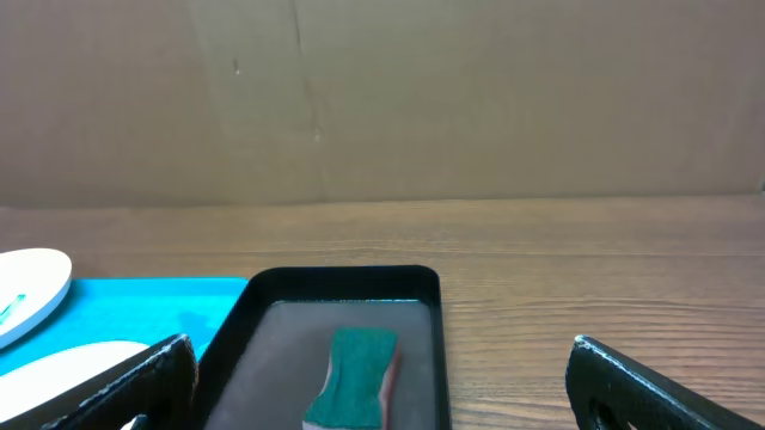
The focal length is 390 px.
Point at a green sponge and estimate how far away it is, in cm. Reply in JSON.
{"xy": [349, 406], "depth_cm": 26.2}
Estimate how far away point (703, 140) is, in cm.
54.0
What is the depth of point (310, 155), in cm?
62.2
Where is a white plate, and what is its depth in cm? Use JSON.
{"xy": [36, 269], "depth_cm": 47.0}
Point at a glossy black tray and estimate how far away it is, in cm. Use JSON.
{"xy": [267, 356], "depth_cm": 34.3}
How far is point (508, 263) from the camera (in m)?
0.448
